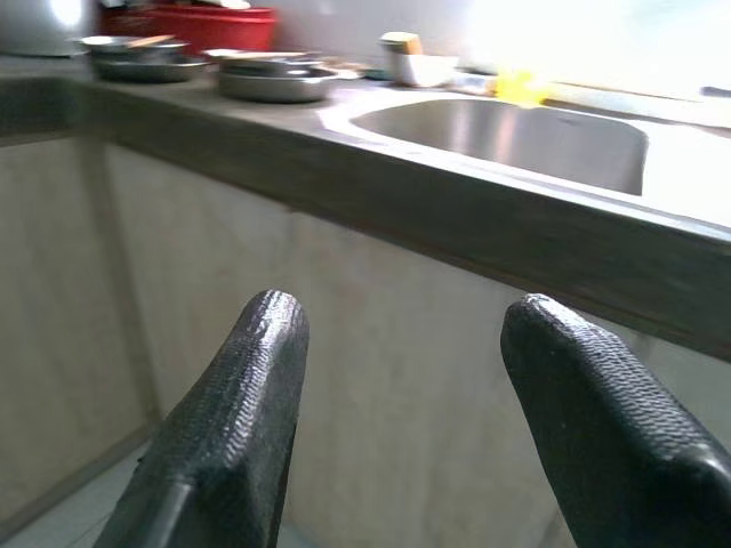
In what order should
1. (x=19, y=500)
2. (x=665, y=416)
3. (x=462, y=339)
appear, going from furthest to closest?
(x=19, y=500)
(x=462, y=339)
(x=665, y=416)

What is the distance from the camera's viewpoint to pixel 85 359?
0.853 m

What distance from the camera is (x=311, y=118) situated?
0.529 meters

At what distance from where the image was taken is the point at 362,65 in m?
0.961

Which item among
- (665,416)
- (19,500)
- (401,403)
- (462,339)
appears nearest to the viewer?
(665,416)

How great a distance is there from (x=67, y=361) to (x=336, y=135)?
2.283 feet

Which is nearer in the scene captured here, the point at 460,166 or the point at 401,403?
the point at 460,166

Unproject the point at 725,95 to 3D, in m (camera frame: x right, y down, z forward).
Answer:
(0.479, -0.230, 0.612)

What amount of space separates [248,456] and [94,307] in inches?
36.13

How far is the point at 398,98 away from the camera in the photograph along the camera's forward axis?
0.726m

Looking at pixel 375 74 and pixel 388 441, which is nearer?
pixel 388 441

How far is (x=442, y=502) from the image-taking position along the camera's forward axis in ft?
1.898

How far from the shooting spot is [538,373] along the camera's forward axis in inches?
3.44

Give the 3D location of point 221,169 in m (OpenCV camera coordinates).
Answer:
(-0.169, -0.116, 0.542)

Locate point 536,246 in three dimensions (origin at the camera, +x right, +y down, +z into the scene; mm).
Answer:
(133, -18, 360)

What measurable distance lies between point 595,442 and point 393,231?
1.223ft

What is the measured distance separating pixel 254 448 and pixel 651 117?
88.2 cm

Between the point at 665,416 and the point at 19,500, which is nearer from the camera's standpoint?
the point at 665,416

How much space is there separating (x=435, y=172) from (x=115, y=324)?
2.464 feet

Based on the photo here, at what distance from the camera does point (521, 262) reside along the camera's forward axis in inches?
14.67

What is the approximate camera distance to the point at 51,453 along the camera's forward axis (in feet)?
2.816

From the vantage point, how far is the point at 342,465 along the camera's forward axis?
680 millimetres

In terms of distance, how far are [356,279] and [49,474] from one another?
781 millimetres
